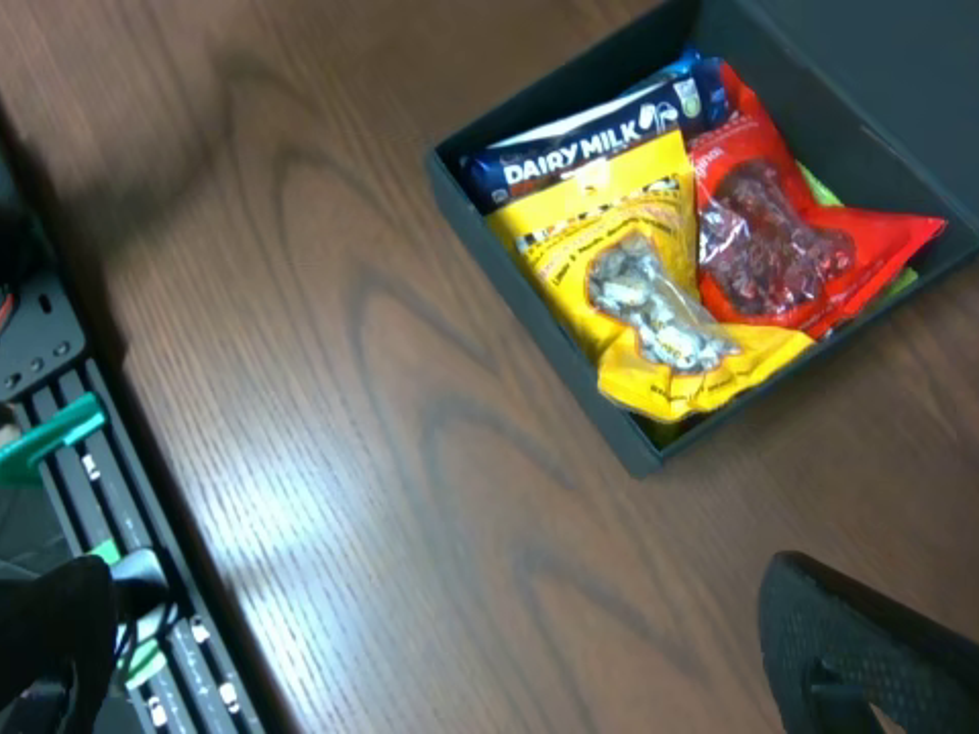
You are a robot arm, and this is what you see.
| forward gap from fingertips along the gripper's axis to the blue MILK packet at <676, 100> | 11.8 in |
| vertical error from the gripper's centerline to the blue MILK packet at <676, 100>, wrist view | up 2.1 in |
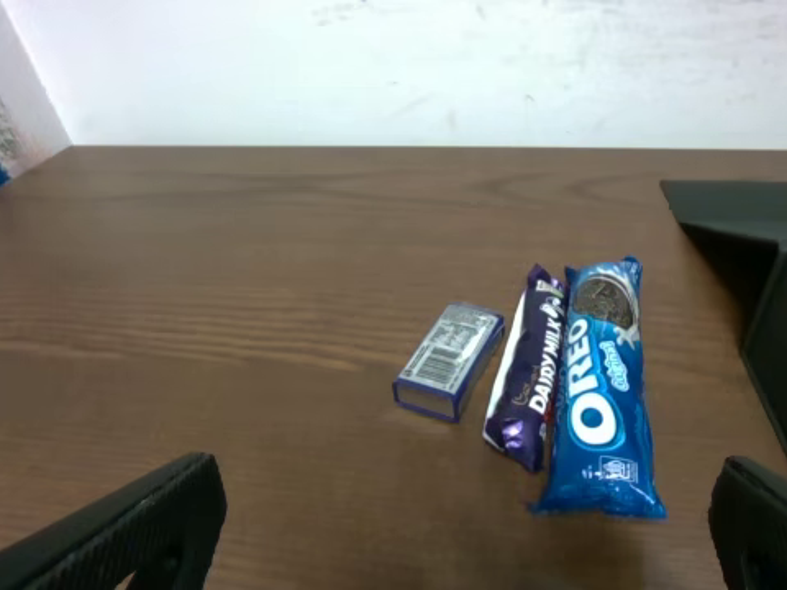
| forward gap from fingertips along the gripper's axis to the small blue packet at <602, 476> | 4.1 in |
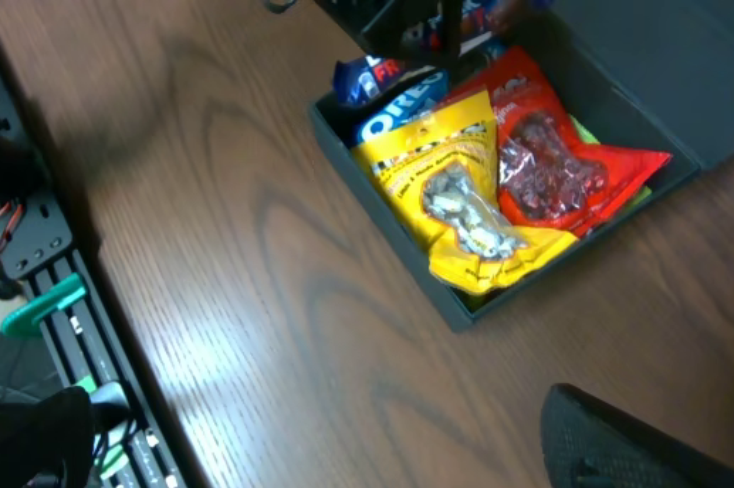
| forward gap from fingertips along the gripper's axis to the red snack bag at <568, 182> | 9.5 in |
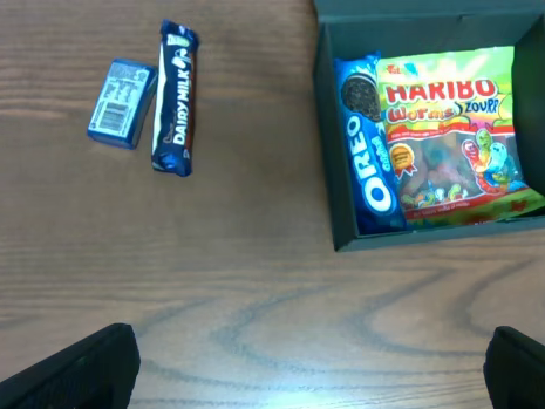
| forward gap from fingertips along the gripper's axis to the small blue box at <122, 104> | 10.8 in |
